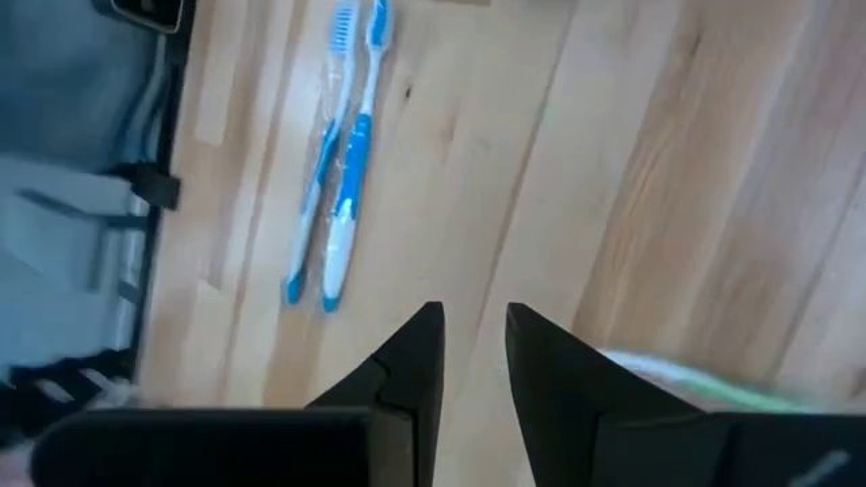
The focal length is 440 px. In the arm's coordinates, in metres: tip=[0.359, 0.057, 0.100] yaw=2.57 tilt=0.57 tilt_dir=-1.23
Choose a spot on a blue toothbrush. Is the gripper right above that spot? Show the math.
Blue toothbrush: pixel (380, 29)
Where the gripper would land: (560, 279)
Error right in the image ~ -0.092 m
Error up in the image ~ 0.130 m
Image right, in the arm's axes = (cos(yaw), sin(yaw)) = (cos(2.57), sin(2.57)) = (-0.841, 0.541)
Image up, in the arm's axes = (-sin(yaw), cos(yaw)) = (-0.541, -0.841)
Move = error right * image right + error up * image up = -0.092 * (-0.841, 0.541) + 0.130 * (-0.541, -0.841) = (0.007, -0.159) m
New position = tip + move = (0.359, 0.057) + (0.007, -0.159) = (0.366, -0.102) m
Distance to move = sqrt(0.007**2 + (-0.159)**2) = 0.159 m
Lined up (within 0.02 m)? 0.159 >= 0.02, so no
